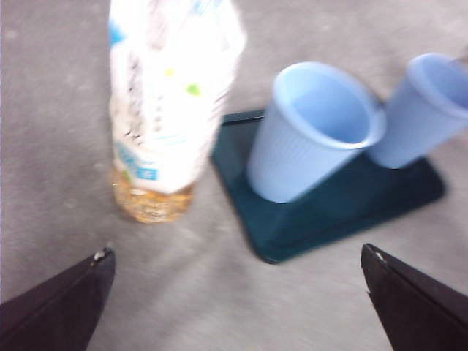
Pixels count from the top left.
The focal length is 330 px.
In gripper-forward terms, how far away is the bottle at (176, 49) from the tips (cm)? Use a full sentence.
The remaining forward travel before the fingers are even with the bottle at (176, 49) is 4.6 cm.
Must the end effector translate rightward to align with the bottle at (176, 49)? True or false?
false
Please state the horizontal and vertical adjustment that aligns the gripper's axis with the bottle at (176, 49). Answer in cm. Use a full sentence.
To center the bottle at (176, 49) on the tool axis, the gripper moves 2.8 cm left and 7.2 cm up.
